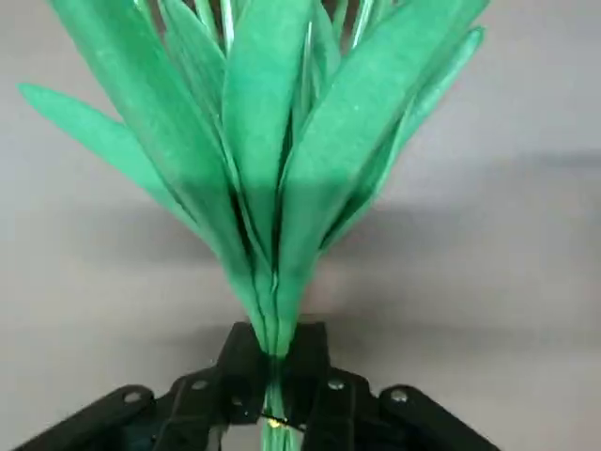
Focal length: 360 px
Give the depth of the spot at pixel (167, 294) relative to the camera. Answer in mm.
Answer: approx. 190 mm
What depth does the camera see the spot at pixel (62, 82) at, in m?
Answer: approx. 0.179 m
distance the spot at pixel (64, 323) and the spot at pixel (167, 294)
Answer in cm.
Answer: approx. 5.9 cm
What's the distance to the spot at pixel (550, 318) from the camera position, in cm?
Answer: approx. 18.9 cm
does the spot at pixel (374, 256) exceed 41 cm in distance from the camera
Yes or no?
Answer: no
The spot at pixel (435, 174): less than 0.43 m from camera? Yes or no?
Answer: yes
